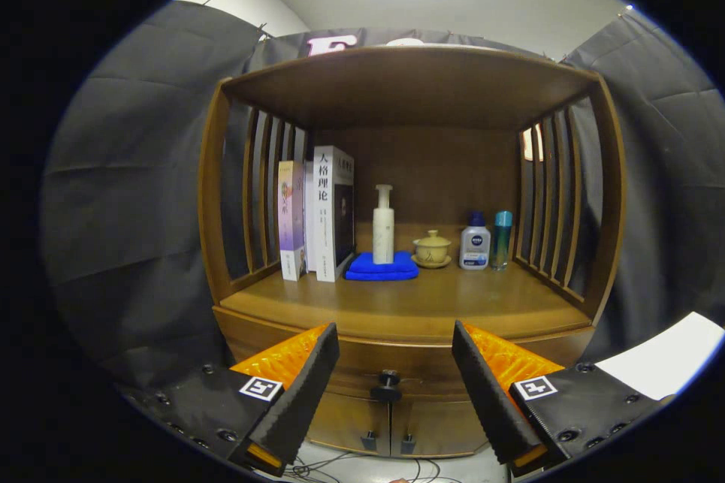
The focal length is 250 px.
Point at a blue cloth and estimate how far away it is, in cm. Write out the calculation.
Position in the image: (366, 270)
Endpoints: (349, 267), (416, 265)
Size in pixels = √((416 − 349)² + (267 − 265)²) = 67 px
True size ≈ 12.0 cm
Depth = focal length × true size ÷ size in pixels = 250 × 12.0 ÷ 67 = 44.8 cm
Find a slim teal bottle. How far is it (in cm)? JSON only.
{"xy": [502, 218], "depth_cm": 47.1}
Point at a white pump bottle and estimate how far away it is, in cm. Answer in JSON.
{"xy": [382, 222], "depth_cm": 47.8}
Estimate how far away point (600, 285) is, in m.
0.227
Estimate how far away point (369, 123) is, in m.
0.518
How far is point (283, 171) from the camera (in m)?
0.369
